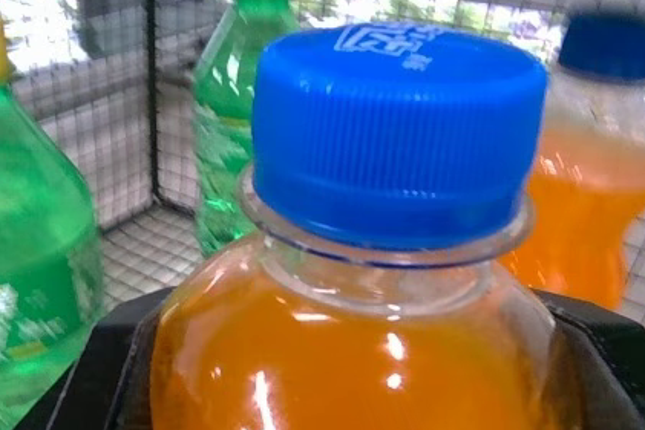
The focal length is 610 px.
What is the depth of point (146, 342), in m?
0.078
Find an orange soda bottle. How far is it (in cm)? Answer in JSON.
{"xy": [365, 401], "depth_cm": 6.7}
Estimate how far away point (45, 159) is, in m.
0.180
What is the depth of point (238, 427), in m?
0.068
